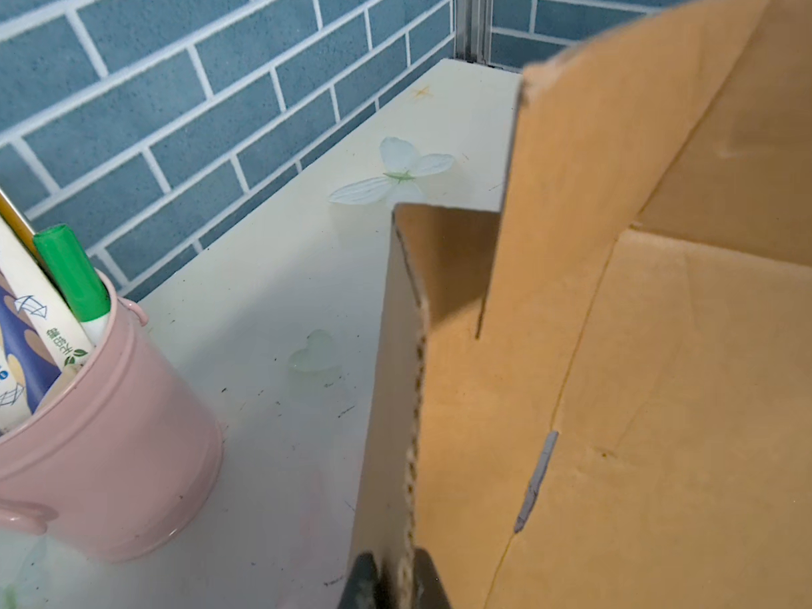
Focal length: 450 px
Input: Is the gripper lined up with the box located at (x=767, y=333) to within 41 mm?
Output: no
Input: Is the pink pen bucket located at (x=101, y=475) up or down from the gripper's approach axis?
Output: In the gripper's frame, pointing straight at the pink pen bucket located at (x=101, y=475) requires the gripper to move down.
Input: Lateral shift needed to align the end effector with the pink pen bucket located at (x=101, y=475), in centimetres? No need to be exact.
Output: The off-center distance of the pink pen bucket located at (x=101, y=475) from the gripper centerline is 12 cm to the left.
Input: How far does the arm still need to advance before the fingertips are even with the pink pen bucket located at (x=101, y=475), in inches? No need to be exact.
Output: Along where the gripper points, the separation between its tips and the pink pen bucket located at (x=101, y=475) is 3 in.
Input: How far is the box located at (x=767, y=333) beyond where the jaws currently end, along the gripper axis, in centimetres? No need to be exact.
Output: The forward distance from the fingertips along the approach axis to the box located at (x=767, y=333) is 3 cm.
